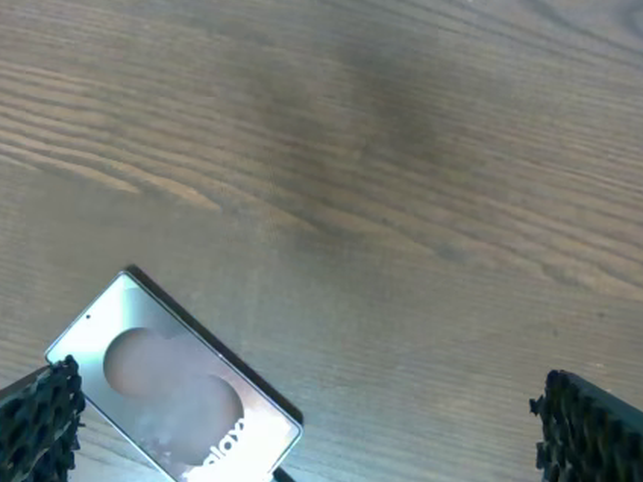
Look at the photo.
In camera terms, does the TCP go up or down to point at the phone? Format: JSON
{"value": "down"}
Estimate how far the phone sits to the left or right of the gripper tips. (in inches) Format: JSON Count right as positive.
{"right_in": -2.7}
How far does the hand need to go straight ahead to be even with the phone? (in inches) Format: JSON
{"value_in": 6.1}
